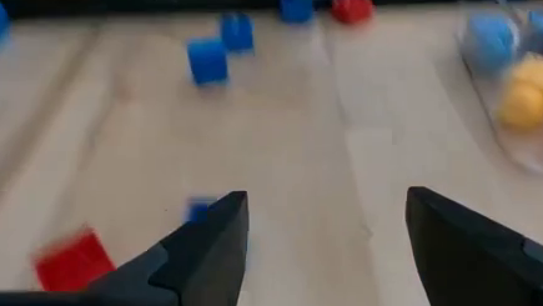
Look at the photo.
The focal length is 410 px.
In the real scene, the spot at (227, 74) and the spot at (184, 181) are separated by 0.12 m, point to point.
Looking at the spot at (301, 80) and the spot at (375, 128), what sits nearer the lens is the spot at (375, 128).
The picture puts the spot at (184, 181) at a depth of 0.28 m.
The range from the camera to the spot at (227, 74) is 0.36 m.
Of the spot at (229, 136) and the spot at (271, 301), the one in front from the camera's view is the spot at (271, 301).
